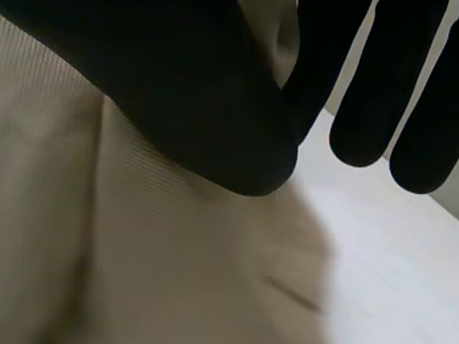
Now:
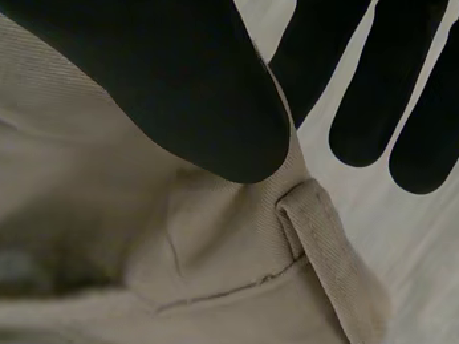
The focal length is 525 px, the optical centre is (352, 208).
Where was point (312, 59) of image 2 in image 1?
moved
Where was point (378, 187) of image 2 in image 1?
out of view
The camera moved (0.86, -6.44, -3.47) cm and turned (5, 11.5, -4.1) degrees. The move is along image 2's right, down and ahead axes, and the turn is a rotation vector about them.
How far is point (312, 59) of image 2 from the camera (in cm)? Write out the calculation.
In image 1: it moved, so can't triangulate
Depth ≈ 13.7 cm
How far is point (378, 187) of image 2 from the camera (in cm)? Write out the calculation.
In image 1: out of view, so can't triangulate
Depth ≈ 69.7 cm
